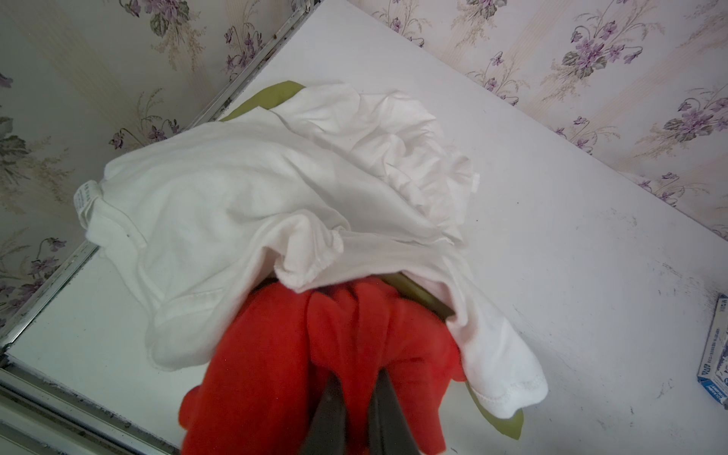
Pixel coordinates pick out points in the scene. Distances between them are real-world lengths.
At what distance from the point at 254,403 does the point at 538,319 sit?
1.496ft

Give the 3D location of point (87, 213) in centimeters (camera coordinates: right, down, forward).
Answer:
(-18.8, -0.7, 17.7)

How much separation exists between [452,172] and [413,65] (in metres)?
0.26

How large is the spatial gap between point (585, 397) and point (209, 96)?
2.431 ft

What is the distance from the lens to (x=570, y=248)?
45.7 centimetres

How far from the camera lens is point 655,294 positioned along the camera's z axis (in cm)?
46.6

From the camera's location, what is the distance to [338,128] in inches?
14.64

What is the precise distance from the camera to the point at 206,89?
42.6 centimetres

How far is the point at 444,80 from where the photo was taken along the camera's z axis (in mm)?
519

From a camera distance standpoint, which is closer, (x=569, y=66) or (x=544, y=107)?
(x=569, y=66)

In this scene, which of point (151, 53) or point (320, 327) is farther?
point (151, 53)

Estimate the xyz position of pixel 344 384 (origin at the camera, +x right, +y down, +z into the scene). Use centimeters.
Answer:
(-0.4, 4.4, 7.6)

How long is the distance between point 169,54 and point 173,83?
37 millimetres

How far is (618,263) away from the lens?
0.47m

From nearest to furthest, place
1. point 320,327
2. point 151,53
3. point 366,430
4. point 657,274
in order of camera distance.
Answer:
point 366,430
point 320,327
point 151,53
point 657,274

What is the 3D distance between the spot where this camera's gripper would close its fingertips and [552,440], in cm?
42.9

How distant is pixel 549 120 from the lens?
0.56 m

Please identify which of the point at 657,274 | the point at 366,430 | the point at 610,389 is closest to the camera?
the point at 366,430

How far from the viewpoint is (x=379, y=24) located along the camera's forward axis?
20.79 inches

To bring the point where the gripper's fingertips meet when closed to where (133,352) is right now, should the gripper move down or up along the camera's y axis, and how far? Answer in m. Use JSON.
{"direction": "down", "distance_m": 0.080}

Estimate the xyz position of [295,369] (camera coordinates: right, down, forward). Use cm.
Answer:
(-2.2, 4.6, 8.7)

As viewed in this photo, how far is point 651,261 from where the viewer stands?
0.49 m

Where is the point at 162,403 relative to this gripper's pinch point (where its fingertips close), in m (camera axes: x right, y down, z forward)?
(-0.209, 0.128, 0.177)

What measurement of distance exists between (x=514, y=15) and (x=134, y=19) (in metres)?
0.58

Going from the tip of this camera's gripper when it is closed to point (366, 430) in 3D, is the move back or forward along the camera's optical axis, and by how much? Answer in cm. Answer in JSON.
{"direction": "back", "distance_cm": 2.5}

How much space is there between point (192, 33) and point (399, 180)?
13.72 inches

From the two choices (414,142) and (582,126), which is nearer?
(414,142)
